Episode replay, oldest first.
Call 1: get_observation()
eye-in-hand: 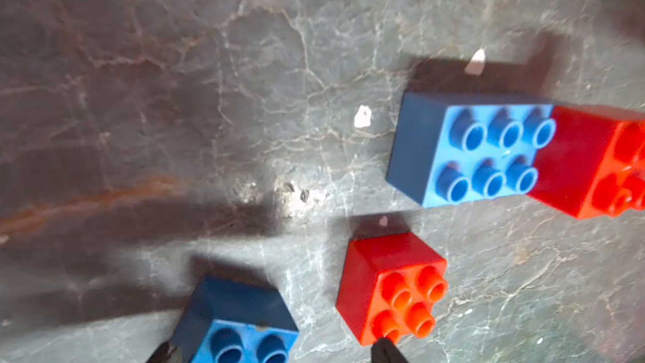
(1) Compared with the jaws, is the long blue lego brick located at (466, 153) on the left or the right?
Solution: right
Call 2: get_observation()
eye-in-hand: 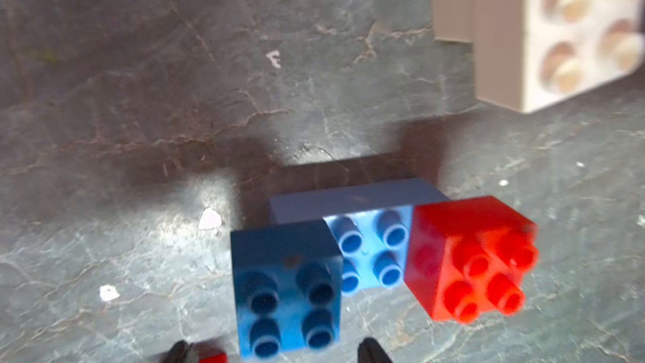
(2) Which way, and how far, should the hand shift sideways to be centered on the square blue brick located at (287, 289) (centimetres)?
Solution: right by 0.3 cm
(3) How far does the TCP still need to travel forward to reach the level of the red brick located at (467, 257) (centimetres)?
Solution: about 1.5 cm
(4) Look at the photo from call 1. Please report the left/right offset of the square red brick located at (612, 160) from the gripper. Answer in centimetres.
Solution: right by 10.4 cm
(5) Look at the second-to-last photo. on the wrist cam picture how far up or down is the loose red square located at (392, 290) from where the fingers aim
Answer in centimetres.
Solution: up by 0.2 cm
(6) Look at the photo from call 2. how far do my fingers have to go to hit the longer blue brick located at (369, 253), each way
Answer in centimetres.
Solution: right by 3.3 cm, up by 0.8 cm and forward by 3.2 cm
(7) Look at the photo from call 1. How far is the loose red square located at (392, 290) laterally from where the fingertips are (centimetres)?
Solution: right by 4.0 cm
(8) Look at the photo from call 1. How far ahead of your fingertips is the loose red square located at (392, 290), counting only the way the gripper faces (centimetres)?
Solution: about 2.2 cm
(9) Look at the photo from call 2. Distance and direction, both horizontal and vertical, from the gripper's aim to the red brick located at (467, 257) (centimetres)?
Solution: right by 5.7 cm and up by 2.1 cm
